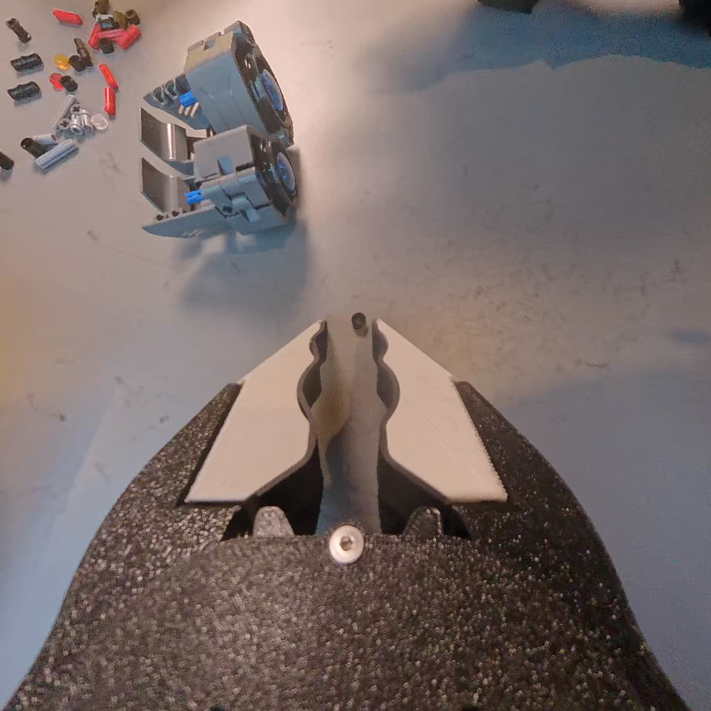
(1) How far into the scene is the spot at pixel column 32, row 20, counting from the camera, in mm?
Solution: Approximately 191 mm.
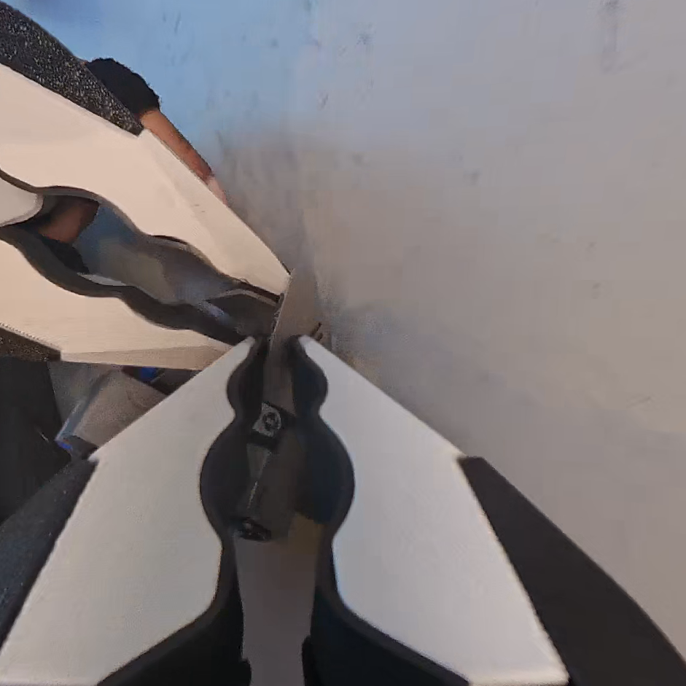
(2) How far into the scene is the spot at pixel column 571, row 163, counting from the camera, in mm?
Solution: Approximately 126 mm.
